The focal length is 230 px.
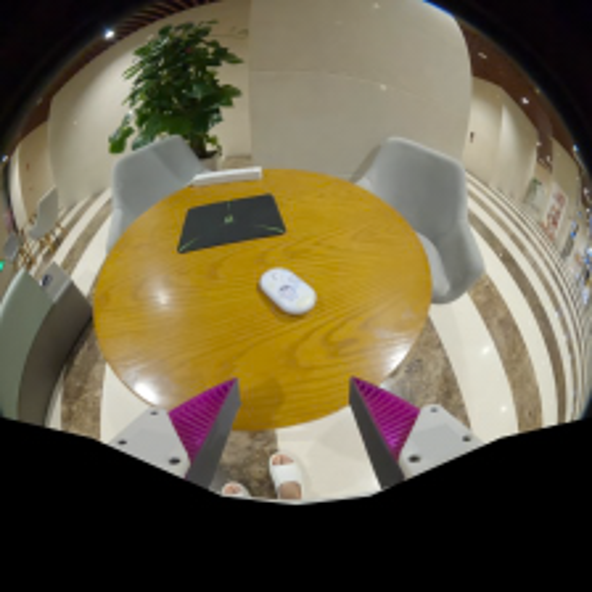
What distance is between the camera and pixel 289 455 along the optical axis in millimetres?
813

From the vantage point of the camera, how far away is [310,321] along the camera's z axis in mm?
359

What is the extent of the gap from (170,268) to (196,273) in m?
0.07

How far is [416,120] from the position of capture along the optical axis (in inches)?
36.45

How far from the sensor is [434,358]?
1.23 metres

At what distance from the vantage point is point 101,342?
30.6 centimetres

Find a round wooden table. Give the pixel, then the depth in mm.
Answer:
(186,318), 354 mm

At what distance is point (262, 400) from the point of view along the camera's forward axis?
281mm

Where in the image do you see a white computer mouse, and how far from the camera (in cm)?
(286, 292), 36.3 cm

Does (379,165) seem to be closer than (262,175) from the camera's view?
No

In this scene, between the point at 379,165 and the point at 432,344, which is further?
the point at 432,344

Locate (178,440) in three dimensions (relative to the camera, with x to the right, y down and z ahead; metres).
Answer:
(-0.051, 0.062, 0.074)

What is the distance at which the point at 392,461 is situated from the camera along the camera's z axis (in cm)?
6.8

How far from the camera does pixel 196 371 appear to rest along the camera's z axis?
29.9 cm

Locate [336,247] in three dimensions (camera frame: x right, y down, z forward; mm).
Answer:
(85, -101, 474)

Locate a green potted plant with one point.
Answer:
(175, 85)

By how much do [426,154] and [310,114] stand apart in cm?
64.4

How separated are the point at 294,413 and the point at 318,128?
1242mm

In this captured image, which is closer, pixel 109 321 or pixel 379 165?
pixel 109 321

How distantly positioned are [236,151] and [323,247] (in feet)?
13.47
